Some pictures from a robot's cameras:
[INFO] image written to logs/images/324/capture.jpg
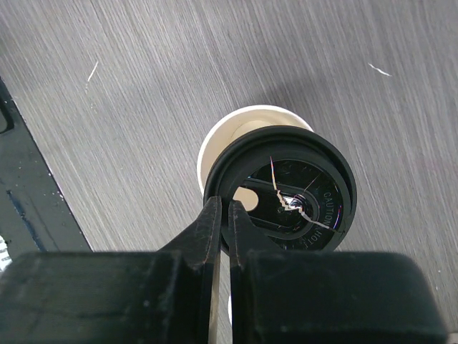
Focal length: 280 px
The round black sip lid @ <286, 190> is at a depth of 14.9 cm.
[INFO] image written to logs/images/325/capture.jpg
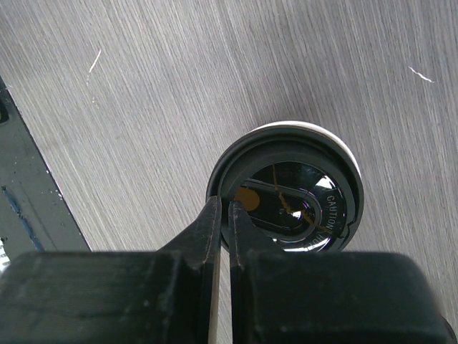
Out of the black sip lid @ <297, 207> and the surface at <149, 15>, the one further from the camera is the surface at <149, 15>.
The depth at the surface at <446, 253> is 28.1 cm.
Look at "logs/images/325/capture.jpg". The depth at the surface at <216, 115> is 26.5 cm.
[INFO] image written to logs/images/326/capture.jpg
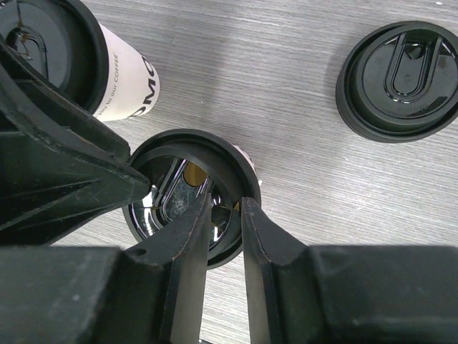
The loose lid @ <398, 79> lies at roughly 19.8 cm from the camera.
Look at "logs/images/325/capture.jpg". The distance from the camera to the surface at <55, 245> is 32.6 cm.
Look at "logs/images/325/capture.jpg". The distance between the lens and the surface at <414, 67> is 23.6 cm.
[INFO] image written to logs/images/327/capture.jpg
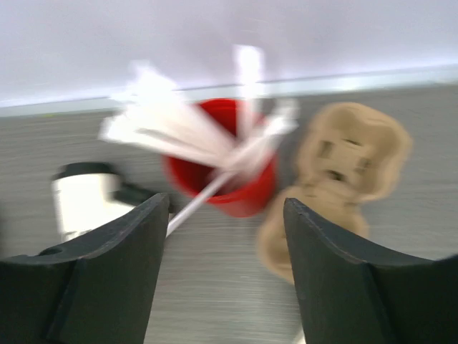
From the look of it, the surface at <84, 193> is 38.1 cm from the camera.
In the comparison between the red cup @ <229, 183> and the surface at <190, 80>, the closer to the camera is the red cup @ <229, 183>.
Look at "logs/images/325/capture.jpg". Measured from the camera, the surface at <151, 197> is 29.7 cm away.
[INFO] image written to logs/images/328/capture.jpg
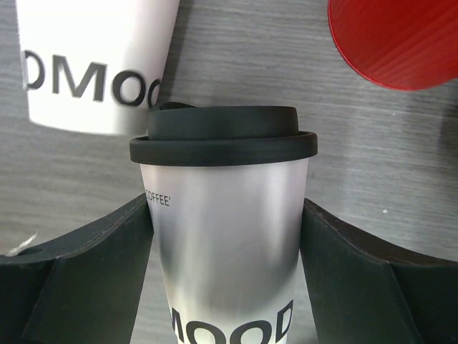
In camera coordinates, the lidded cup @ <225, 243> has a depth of 10.7 cm.
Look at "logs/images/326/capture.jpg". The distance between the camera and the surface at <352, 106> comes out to 21.9 cm.
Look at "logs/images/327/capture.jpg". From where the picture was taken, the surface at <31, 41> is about 37.5 cm away.
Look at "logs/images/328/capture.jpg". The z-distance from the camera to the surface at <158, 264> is 19.6 cm.
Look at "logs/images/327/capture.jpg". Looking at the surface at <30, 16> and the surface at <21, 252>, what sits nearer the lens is the surface at <30, 16>.
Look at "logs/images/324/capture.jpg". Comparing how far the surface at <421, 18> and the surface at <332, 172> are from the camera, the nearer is the surface at <332, 172>.
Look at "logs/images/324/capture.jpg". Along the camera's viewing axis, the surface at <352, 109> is 28.3 cm out.
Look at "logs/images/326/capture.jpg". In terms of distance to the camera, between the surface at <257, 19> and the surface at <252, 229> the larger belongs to the surface at <257, 19>.
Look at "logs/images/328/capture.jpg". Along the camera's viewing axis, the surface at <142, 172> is 11.9 cm out.
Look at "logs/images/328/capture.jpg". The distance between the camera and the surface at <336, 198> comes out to 18.8 cm.
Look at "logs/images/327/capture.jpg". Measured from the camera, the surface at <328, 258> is 8.5 cm away.
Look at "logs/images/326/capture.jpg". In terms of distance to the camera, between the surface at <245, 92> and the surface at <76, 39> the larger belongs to the surface at <245, 92>.
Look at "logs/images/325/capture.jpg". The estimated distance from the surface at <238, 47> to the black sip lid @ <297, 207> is 16.4 cm.
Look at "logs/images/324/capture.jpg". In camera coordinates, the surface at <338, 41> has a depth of 27.0 cm.
